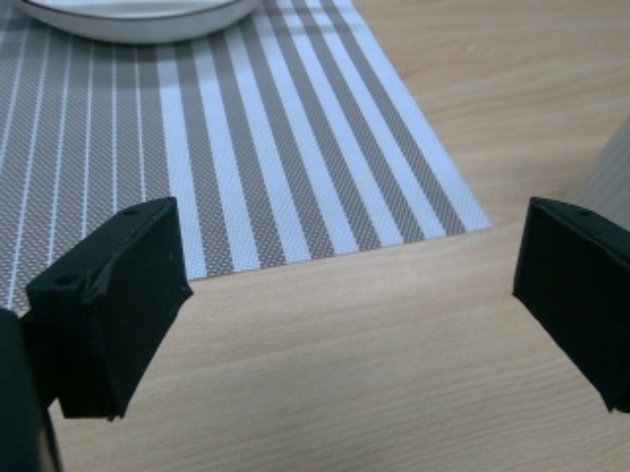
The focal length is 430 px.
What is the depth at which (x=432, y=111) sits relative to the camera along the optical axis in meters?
0.263

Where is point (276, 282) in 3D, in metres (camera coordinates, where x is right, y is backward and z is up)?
(-0.016, -0.183, -0.020)

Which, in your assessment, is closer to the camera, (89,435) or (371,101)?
(89,435)

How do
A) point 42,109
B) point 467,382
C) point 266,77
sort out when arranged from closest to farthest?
1. point 467,382
2. point 42,109
3. point 266,77

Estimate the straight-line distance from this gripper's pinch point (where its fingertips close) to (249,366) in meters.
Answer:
0.082

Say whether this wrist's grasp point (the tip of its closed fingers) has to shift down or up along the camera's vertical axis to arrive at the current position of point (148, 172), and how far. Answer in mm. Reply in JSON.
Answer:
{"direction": "up", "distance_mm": 27}

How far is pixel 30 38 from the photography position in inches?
10.52

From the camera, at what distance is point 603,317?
0.244 feet

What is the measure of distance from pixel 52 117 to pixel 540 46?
34.2 centimetres

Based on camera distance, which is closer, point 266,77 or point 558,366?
point 558,366

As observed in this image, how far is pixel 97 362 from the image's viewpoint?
2.75 inches

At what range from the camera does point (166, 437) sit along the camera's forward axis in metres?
0.144

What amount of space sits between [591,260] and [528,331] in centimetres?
11.6

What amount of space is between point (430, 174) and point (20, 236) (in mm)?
196

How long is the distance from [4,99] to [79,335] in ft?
0.754

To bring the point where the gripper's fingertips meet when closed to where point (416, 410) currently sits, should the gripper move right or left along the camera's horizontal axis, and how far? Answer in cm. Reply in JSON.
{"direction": "right", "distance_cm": 3.0}

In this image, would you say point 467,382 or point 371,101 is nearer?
point 467,382

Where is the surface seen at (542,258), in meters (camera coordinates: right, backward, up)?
(0.049, -0.090, -0.005)

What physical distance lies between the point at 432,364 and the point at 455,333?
18 mm

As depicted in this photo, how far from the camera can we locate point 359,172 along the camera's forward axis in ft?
0.739

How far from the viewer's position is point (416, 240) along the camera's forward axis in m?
0.202

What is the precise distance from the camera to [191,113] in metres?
0.241

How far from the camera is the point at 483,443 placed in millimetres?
151

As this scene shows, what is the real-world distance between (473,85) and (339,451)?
24.5cm

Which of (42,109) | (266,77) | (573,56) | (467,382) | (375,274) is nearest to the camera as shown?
(467,382)

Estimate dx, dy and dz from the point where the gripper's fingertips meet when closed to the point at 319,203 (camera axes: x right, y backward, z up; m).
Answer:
(-0.005, -0.103, 0.011)

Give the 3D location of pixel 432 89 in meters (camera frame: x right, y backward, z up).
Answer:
(0.077, -0.277, 0.096)
